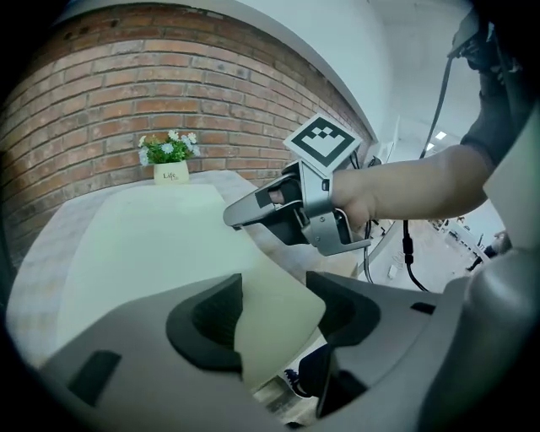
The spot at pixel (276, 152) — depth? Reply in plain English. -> Approximately 27.8 in.
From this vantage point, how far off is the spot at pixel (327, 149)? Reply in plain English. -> Maybe 4.4 in.
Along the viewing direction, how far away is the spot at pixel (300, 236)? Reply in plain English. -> About 7.5 in from the camera.
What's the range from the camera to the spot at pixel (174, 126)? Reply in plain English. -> Approximately 13.5 in.
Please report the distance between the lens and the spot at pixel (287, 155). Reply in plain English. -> I'd estimate 30.5 in.
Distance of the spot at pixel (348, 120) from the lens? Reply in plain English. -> About 39.4 in from the camera.
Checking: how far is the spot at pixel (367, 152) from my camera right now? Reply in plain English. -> About 74.0 in.
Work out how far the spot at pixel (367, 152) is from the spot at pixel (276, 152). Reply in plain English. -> My estimate is 88.0 in.
